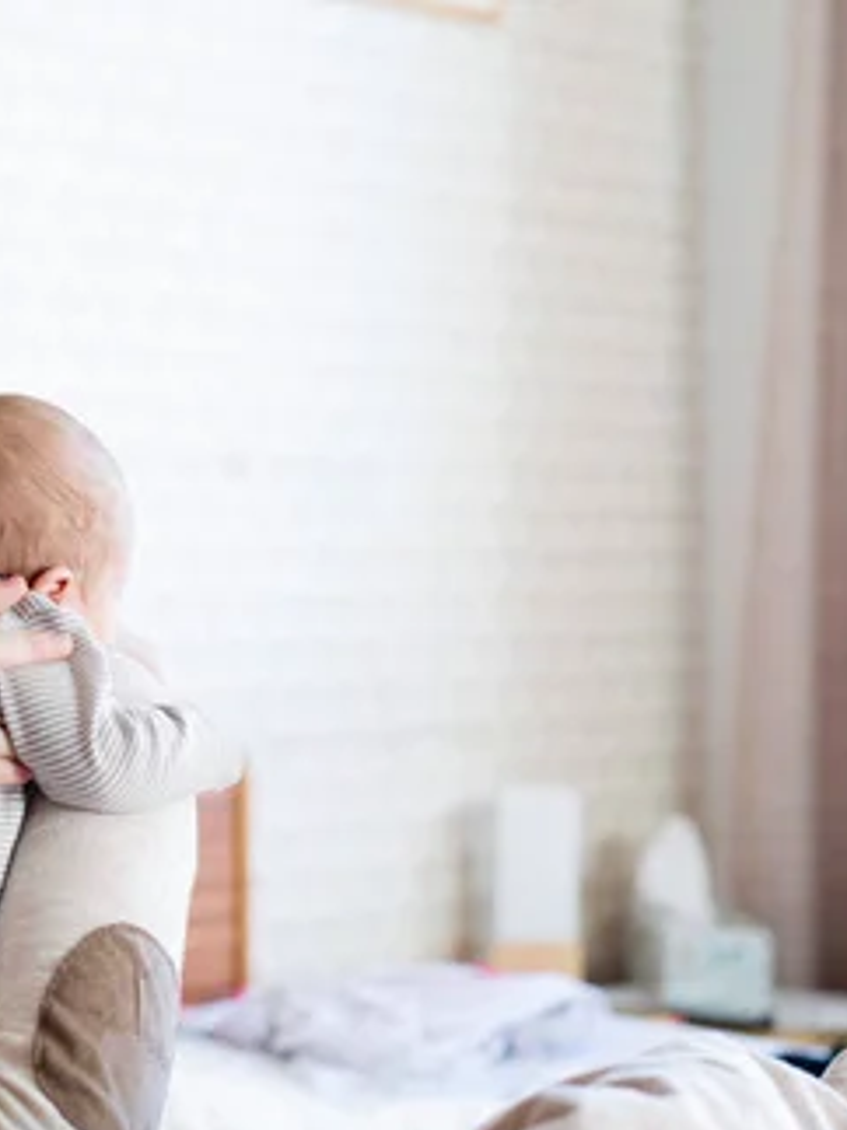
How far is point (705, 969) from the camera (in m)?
3.635
